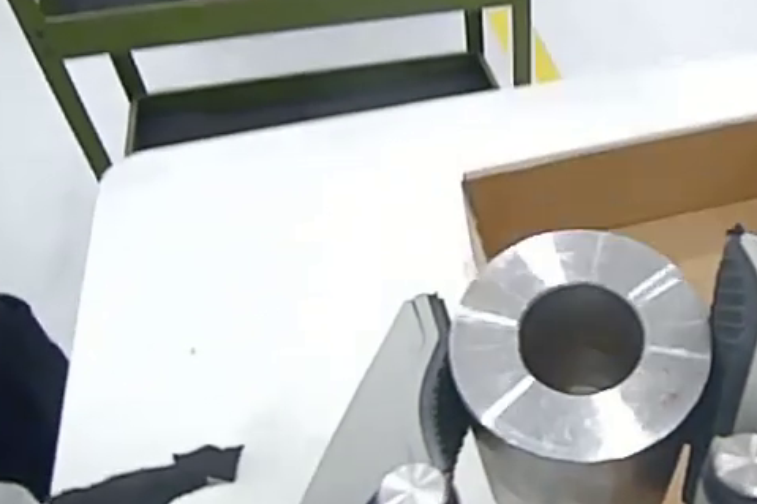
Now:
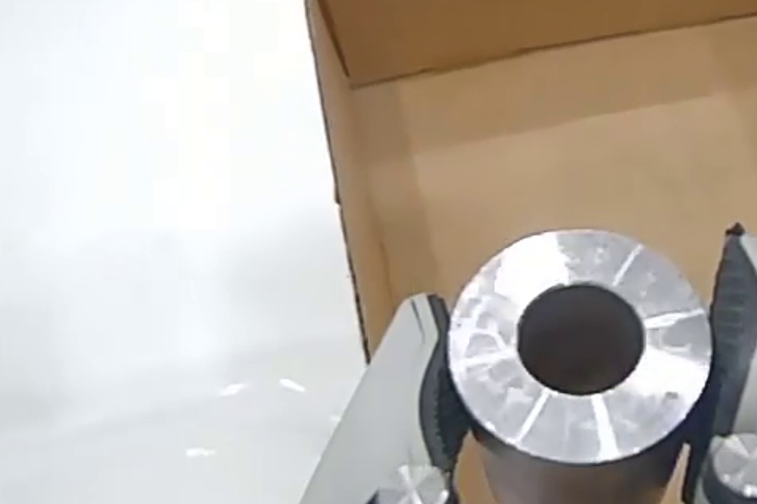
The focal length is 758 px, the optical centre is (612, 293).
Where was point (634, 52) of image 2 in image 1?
[664, 232]
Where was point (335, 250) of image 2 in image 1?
hidden
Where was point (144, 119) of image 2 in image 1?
[335, 294]
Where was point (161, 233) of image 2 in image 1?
[354, 366]
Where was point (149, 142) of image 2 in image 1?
[339, 309]
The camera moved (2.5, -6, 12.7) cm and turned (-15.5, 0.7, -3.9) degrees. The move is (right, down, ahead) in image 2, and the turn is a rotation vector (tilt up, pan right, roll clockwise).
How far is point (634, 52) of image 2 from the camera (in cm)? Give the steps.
In image 1: (664, 232)
Lens distortion: small
Without the rotation = (664, 232) rotated by (15.5, -0.7, 3.9) degrees = (669, 20)
Shift in x = 669 - 634 = 35 px
Pixels from centre = 669 - 612 = 57 px
Depth = (focal length * move right - pixels from centre * move ahead) / shift = (758 * 2.5 - 57 * 12.7) / 35 = (1895 - 723.9) / 35 = 1171.1 / 35 = 33.5 cm
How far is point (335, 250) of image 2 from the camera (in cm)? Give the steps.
In image 1: hidden, so can't triangulate
Depth ≈ 28.6 cm
